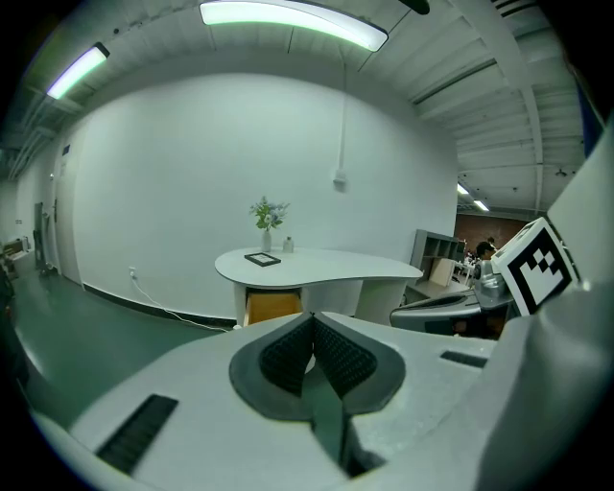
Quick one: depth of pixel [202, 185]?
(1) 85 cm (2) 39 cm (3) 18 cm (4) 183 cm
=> (1)
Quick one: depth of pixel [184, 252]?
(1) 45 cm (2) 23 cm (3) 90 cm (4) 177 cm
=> (3)
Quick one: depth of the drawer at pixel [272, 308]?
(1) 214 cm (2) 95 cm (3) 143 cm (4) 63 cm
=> (4)
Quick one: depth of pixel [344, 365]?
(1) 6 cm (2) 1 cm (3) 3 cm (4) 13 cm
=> (1)
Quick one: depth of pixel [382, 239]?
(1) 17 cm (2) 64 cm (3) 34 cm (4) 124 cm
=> (4)
